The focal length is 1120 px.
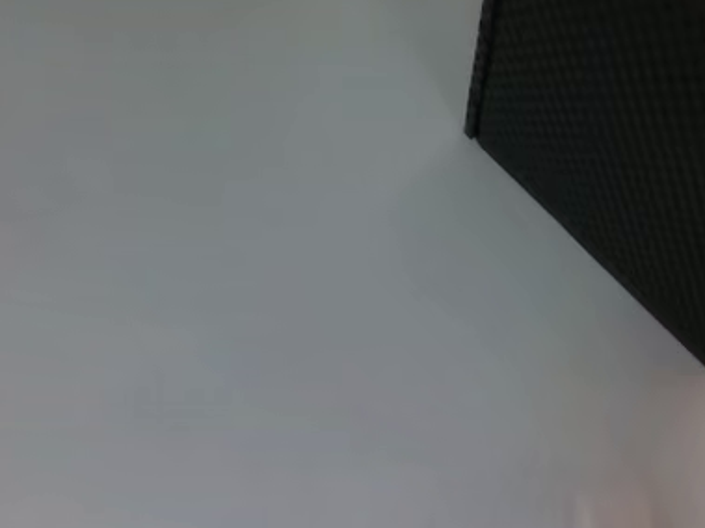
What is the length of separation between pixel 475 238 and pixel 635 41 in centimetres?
7.5

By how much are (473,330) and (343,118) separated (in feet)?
0.178

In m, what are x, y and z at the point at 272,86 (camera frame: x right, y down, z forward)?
(-0.017, -0.039, 0.245)

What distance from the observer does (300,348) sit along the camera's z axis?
229 mm

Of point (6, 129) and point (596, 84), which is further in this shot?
point (6, 129)

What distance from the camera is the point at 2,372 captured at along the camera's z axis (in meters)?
0.230

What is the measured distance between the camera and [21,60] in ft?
0.816

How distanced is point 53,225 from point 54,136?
20 mm

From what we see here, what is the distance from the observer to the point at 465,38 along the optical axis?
0.246m

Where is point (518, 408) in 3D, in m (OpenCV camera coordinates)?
(0.033, 0.029, 0.224)

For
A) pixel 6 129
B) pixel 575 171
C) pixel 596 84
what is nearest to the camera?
pixel 596 84

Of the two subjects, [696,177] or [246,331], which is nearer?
[696,177]

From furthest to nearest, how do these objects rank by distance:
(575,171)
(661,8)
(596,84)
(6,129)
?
(6,129)
(575,171)
(596,84)
(661,8)

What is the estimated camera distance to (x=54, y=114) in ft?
0.804

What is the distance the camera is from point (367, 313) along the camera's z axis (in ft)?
0.756

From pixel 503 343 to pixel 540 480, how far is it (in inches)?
1.10

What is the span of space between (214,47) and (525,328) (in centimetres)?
9.2

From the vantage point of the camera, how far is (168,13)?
25.1 centimetres

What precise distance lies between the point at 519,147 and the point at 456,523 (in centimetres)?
7.5

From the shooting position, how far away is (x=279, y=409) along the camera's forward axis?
0.226 meters

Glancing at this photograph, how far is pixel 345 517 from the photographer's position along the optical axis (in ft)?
0.720

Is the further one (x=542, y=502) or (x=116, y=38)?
(x=116, y=38)

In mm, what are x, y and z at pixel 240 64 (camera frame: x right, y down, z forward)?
(-25, -44, 247)
